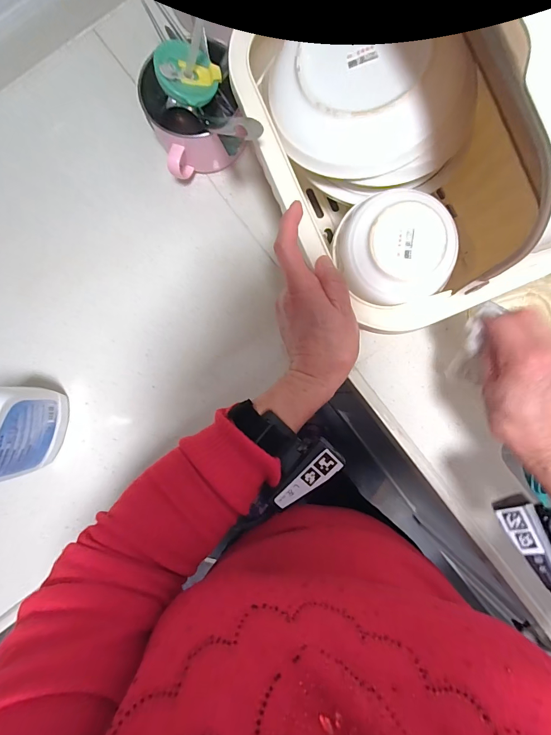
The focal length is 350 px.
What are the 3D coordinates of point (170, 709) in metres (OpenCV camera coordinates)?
(-0.045, 0.146, 0.148)

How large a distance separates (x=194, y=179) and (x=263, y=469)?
39.7 centimetres

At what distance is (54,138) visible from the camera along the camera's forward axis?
0.47 m

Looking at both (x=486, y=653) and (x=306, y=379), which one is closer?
(x=486, y=653)

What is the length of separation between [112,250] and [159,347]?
0.15 metres

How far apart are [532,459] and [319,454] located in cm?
17.4

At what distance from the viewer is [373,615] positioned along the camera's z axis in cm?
19.8

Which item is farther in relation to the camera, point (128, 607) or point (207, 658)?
point (128, 607)

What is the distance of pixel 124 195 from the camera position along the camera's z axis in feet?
1.55

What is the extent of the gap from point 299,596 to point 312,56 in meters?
0.42

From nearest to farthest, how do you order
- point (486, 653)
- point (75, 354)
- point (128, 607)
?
point (486, 653) → point (128, 607) → point (75, 354)

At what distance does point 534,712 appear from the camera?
0.511 feet

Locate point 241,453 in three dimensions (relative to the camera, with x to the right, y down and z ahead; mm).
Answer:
(-26, 65, 262)

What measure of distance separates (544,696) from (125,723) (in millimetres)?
186

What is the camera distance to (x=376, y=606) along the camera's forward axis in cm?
20.7

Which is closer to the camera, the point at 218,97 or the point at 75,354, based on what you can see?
the point at 218,97

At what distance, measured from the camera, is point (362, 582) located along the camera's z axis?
236 mm

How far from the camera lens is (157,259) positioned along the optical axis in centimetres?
46.3

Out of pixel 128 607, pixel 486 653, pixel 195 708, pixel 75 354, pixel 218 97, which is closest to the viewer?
pixel 195 708

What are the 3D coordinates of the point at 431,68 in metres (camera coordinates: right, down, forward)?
(0.129, -0.247, 0.288)

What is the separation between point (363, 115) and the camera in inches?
11.54

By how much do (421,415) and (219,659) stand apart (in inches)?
13.85

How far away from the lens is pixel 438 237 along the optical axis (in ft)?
0.95
